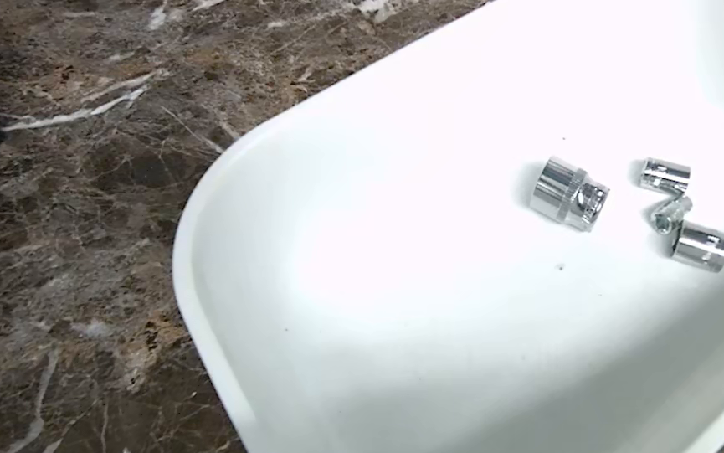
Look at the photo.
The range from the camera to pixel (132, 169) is 29.6 centimetres.
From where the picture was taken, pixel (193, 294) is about 18.0 centimetres away.
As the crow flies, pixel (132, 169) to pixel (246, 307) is 11.8 centimetres.
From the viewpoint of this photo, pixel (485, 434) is 20.1 centimetres away.
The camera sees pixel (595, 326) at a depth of 21.0 centimetres.
